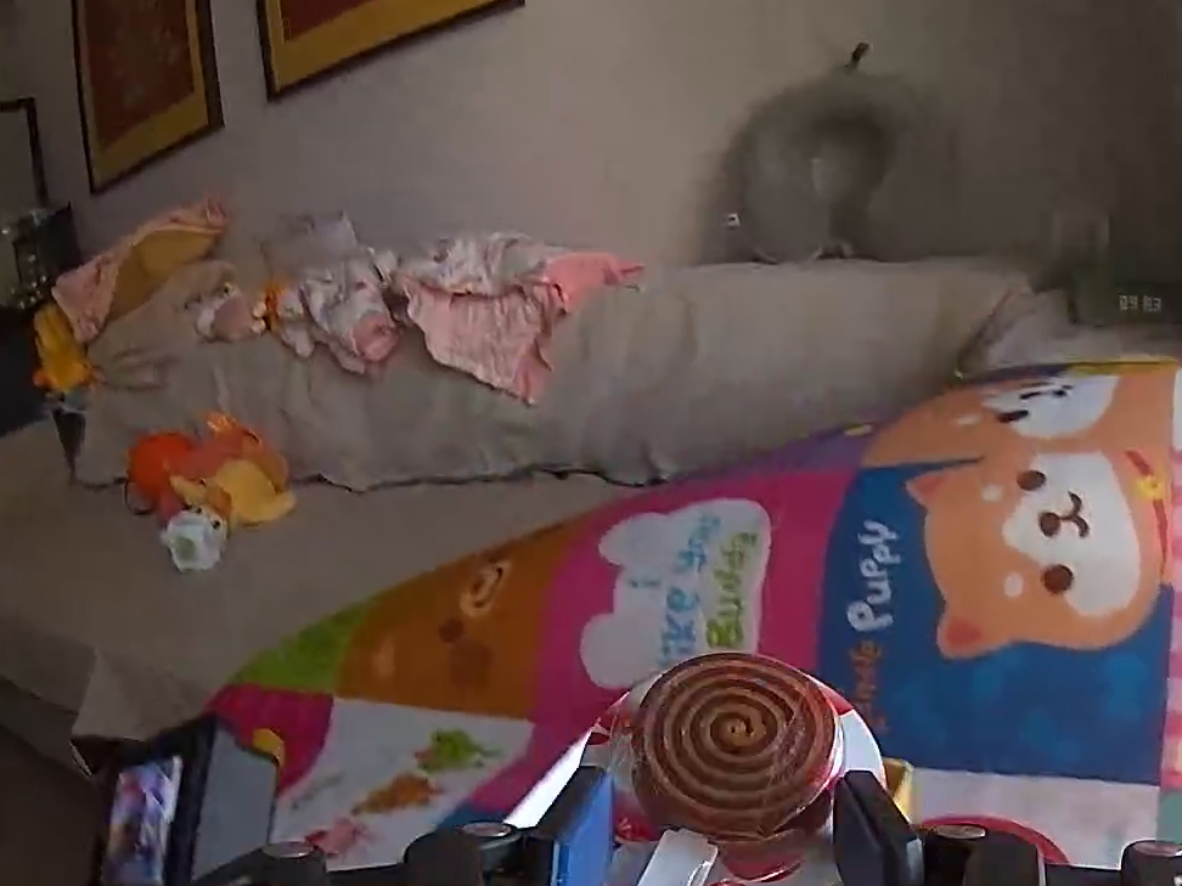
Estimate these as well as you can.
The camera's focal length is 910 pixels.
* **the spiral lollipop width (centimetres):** 3
